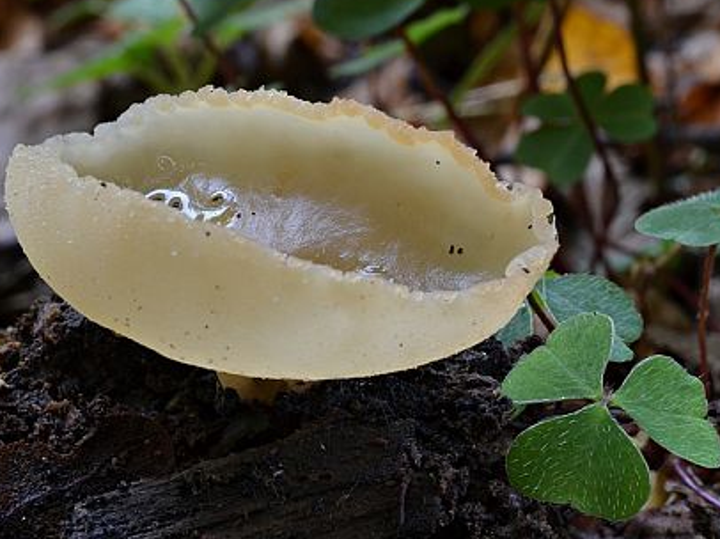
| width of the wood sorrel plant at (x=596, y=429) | 0.8 in |
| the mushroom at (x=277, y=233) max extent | 1.9 in |
